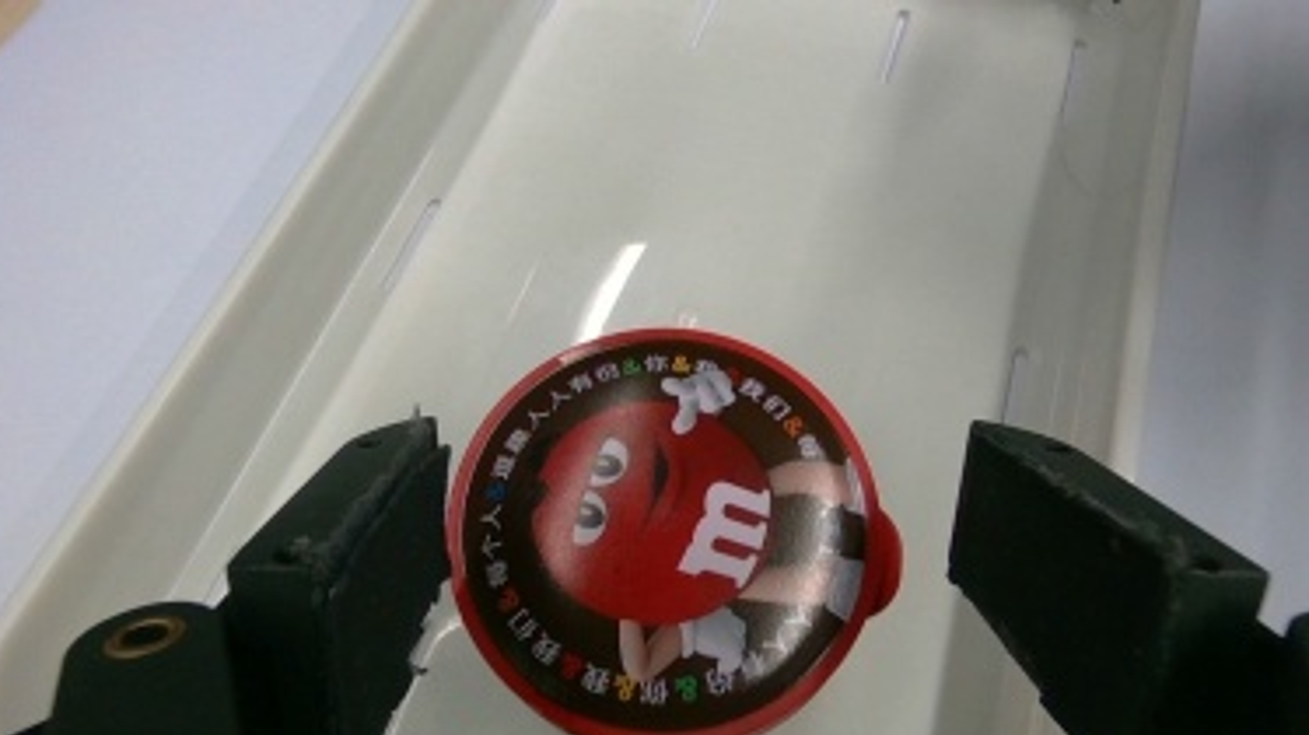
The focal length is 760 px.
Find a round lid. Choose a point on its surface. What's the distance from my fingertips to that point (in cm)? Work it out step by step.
Where the fingertips would meet: pixel (698, 470), depth ≈ 11.4 cm
Round lid: pixel (677, 547), depth ≈ 10.8 cm
Ahead = object depth - fingertip depth = 10.8 - 11.4 = -0.6 cm
Right of the fingertips ≈ -0.3 cm
Down from the fingertips ≈ 1.1 cm
Total distance = sqrt(ahead^2 + right^2 + down^2) = sqrt((-0.6)^2 + (-0.3)^2 + 1.1^2) = 1.3 cm
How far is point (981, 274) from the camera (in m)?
0.21
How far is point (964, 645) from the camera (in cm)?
17.3
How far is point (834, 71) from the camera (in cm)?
24.4
